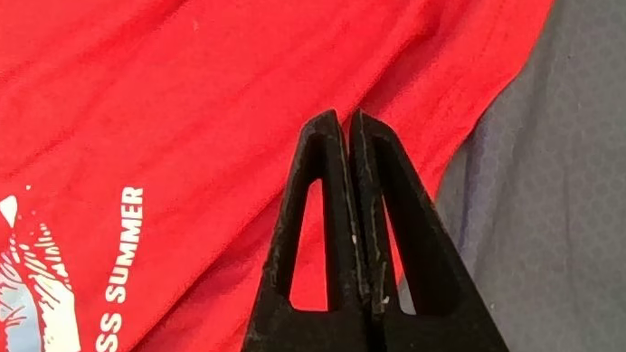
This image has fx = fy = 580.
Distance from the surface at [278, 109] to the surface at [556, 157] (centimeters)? 14.5 cm
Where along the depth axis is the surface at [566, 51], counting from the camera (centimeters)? 29.5 cm
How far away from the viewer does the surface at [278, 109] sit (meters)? 0.299 m
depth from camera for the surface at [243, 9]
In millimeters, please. 297 mm
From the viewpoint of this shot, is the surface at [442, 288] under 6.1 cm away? no
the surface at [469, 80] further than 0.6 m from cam no
